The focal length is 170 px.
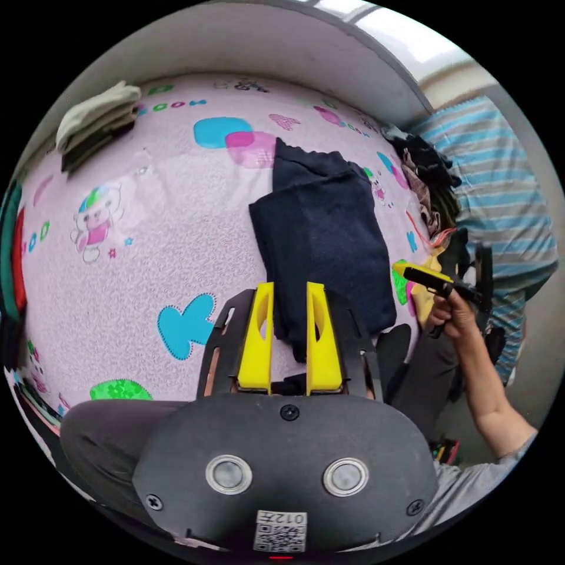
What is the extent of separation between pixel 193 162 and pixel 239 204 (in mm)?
143

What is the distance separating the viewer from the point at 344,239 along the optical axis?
0.30 m

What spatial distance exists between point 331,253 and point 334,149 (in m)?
0.42

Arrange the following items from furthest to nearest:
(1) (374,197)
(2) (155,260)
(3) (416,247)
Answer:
1. (3) (416,247)
2. (1) (374,197)
3. (2) (155,260)

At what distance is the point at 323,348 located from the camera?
0.250 feet

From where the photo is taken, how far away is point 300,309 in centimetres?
25.0

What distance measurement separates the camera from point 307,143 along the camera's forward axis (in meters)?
0.37

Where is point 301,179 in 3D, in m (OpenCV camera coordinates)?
(0.035, -0.220, 0.297)

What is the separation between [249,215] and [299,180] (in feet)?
0.42

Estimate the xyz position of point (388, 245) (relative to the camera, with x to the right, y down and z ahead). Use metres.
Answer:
(0.328, -0.130, 0.454)

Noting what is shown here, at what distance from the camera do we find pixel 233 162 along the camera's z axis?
280 millimetres

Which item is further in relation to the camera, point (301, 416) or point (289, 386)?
point (289, 386)

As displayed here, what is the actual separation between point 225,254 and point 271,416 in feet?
0.83

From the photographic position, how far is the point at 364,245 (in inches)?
12.70

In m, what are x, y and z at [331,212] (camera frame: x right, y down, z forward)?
(0.095, -0.148, 0.306)

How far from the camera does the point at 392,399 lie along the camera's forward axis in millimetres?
323

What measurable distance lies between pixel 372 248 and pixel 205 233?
0.34 m

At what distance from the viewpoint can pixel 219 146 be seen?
0.27m

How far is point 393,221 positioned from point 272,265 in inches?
20.48

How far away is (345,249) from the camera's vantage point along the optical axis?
303 millimetres

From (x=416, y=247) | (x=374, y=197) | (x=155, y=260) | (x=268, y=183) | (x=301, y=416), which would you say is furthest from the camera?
(x=416, y=247)

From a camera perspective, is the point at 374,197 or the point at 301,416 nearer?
the point at 301,416

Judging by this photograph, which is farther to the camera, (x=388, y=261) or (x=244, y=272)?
(x=388, y=261)
